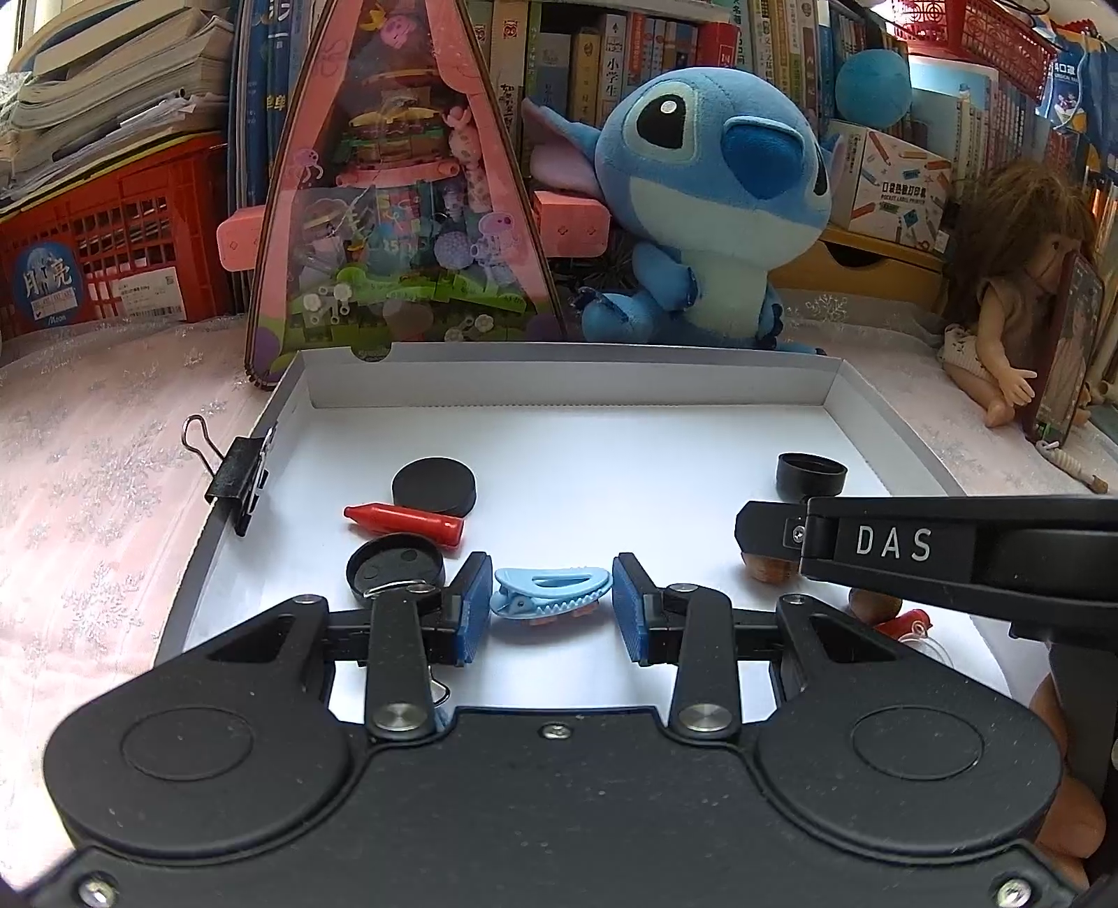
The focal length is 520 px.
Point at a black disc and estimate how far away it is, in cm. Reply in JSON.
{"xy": [434, 484], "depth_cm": 20.4}
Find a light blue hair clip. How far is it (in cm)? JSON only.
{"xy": [549, 594], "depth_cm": 15.0}
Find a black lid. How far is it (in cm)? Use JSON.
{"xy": [395, 566], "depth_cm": 16.9}
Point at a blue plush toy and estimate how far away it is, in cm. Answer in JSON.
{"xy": [706, 195], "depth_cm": 23.9}
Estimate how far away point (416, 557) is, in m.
0.174
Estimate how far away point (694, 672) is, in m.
0.071
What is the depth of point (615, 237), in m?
0.290
